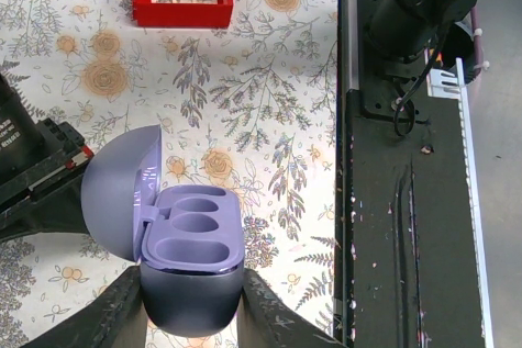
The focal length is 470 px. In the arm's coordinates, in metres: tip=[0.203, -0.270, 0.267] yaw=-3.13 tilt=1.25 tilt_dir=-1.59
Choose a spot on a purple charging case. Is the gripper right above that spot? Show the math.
Purple charging case: pixel (170, 229)
Going straight down, the gripper lands at: (190, 278)
Gap right in the picture: about -0.007 m
Gap up in the picture: about 0.006 m
Picture right, in the arm's axes = (cos(yaw), sin(yaw)) = (cos(-3.13), sin(-3.13)) = (-1.000, -0.012)
Picture up, in the arm's axes = (-sin(yaw), cos(yaw)) = (0.012, -1.000)
Move = gap right * picture right + gap up * picture up = -0.007 * (-1.000, -0.012) + 0.006 * (0.012, -1.000) = (0.007, -0.006) m
Goal = tip + move = (0.203, -0.270) + (0.007, -0.006) = (0.210, -0.276) m
Distance to move = sqrt(0.007^2 + (-0.006)^2) = 0.009 m
Lined up (within 0.02 m)? 0.009 < 0.02, so yes
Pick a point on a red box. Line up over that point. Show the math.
Red box: pixel (210, 13)
Going straight down, the gripper lands at: (190, 278)
Gap right in the picture: about 0.033 m
Gap up in the picture: about 0.335 m
Picture right, in the arm's axes = (cos(yaw), sin(yaw)) = (cos(-3.13), sin(-3.13)) = (-1.000, -0.012)
Picture up, in the arm's axes = (-sin(yaw), cos(yaw)) = (0.012, -1.000)
Move = gap right * picture right + gap up * picture up = 0.033 * (-1.000, -0.012) + 0.335 * (0.012, -1.000) = (-0.029, -0.335) m
Goal = tip + move = (0.203, -0.270) + (-0.029, -0.335) = (0.174, -0.605) m
Distance to move = sqrt((-0.029)^2 + (-0.335)^2) = 0.336 m
Lined up to begin with (within 0.02 m)? 0.336 >= 0.02, so no
